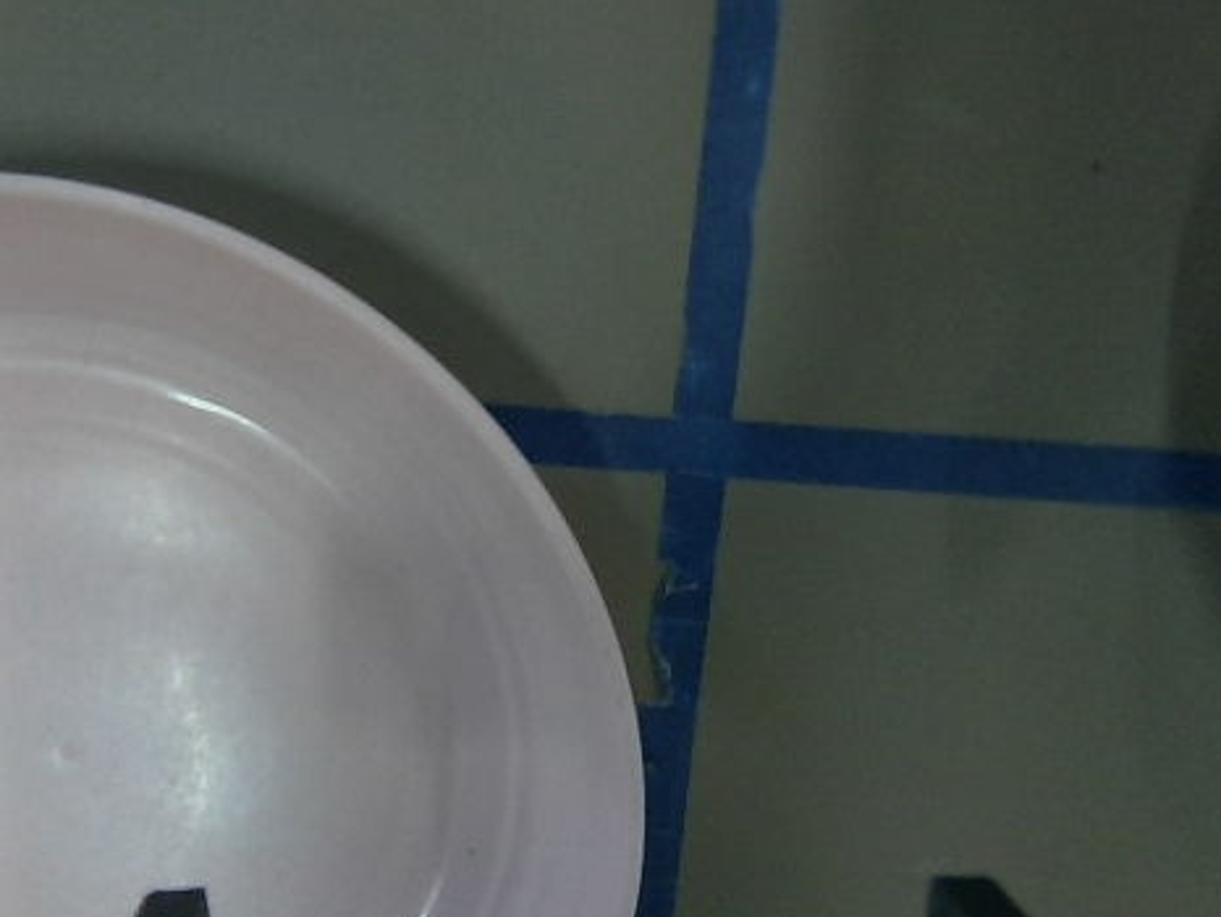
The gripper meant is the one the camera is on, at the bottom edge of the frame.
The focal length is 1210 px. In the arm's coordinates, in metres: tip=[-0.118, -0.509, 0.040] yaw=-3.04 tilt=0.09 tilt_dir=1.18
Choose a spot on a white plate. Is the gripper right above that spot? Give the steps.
White plate: pixel (79, 567)
Where the gripper would land: (554, 759)
Gap right in the image ≈ -0.081 m
Gap up in the image ≈ 0.034 m
Image right, in the arm's axes = (cos(yaw), sin(yaw)) = (cos(-3.04), sin(-3.04)) = (-0.995, -0.101)
Image up, in the arm's axes = (-sin(yaw), cos(yaw)) = (0.101, -0.995)
Move = gap right × image right + gap up × image up = -0.081 × (-0.995, -0.101) + 0.034 × (0.101, -0.995) = (0.084, -0.026) m
Target = tip + move = (-0.118, -0.509) + (0.084, -0.026) = (-0.034, -0.535) m
Length of the move = √(0.084² + (-0.026)²) = 0.088 m
Lined up (within 0.02 m)? 0.088 ≥ 0.02, so no
